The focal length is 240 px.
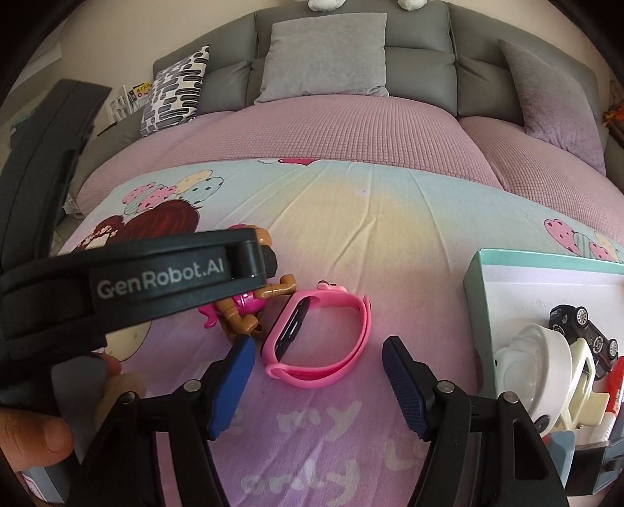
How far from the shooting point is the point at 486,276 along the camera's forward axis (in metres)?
0.129

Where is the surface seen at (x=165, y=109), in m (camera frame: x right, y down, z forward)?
(-0.619, -0.684, 0.658)

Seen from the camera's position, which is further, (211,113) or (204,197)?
(211,113)

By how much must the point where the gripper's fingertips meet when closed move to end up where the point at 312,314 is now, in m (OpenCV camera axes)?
(-0.003, -0.013, 0.014)

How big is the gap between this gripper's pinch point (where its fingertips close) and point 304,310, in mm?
19

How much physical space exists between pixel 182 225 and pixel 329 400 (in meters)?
0.211

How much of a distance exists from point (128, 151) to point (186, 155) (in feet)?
2.247

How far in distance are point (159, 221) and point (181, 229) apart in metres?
0.051

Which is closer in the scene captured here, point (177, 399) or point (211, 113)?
point (177, 399)

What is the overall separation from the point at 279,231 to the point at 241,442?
154 mm

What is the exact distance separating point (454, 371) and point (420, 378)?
49mm

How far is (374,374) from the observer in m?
0.116

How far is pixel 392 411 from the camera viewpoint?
103 millimetres

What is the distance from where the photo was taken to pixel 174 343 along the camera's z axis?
140 millimetres

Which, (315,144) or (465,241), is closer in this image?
(465,241)

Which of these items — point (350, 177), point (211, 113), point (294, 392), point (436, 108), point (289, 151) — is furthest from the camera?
point (211, 113)

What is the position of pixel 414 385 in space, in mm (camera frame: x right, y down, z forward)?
(36, 40, 76)

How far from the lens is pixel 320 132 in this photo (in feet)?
1.116

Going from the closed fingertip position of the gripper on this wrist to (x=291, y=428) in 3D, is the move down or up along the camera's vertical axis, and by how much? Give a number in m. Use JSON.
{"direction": "down", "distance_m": 0.042}

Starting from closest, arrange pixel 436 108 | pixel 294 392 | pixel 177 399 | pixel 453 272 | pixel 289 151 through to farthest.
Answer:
pixel 177 399 < pixel 294 392 < pixel 453 272 < pixel 289 151 < pixel 436 108

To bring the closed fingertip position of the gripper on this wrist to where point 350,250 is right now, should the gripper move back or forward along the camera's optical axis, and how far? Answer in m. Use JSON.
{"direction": "forward", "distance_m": 0.040}

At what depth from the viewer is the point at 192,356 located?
133mm

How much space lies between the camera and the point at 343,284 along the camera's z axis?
0.153m

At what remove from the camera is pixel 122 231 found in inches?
9.02

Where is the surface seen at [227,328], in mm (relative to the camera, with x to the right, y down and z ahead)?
(-48, 28, 121)

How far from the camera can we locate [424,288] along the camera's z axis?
143 mm

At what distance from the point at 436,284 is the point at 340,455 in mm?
117
